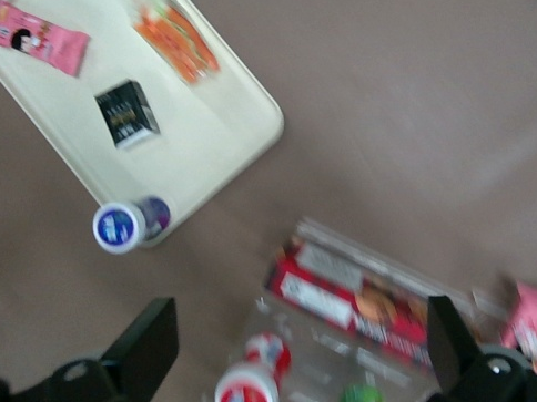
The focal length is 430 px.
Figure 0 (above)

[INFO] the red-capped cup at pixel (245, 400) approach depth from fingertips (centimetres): 20
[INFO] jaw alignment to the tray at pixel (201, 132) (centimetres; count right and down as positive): (-16, -3)
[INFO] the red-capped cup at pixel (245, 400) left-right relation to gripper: left
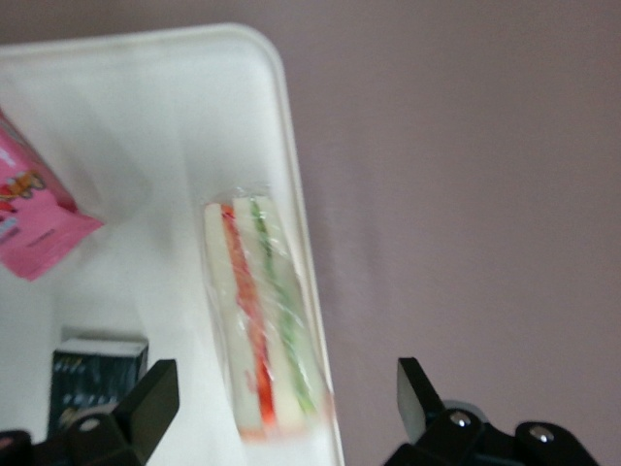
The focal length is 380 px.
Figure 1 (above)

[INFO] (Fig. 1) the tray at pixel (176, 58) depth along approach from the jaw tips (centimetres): 12
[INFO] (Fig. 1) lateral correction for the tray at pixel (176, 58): left
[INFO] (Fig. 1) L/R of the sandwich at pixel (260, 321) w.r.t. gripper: left
